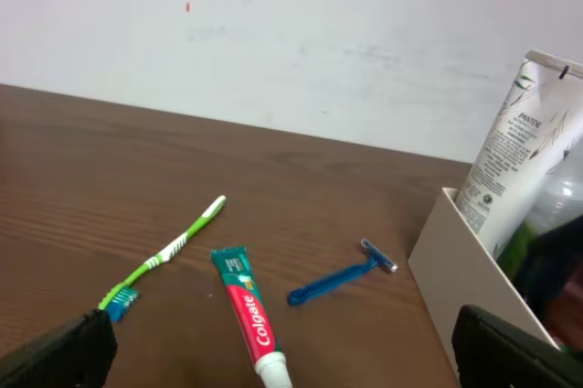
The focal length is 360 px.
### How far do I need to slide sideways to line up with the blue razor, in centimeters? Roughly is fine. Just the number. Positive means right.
4

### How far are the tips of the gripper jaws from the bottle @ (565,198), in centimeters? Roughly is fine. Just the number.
27

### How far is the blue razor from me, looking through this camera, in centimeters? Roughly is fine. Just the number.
31

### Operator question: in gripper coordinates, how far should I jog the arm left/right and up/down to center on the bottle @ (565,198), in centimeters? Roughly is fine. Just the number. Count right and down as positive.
21, 4

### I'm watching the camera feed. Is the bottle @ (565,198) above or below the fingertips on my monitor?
above

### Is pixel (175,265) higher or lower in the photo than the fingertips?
higher

